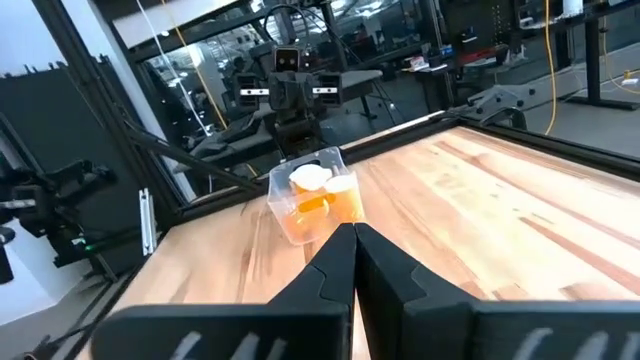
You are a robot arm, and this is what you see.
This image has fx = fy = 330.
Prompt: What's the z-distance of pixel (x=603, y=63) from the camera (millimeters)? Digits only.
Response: 3468

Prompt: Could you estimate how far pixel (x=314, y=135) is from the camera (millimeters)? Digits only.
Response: 750

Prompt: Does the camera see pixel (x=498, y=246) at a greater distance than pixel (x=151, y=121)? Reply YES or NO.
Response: NO

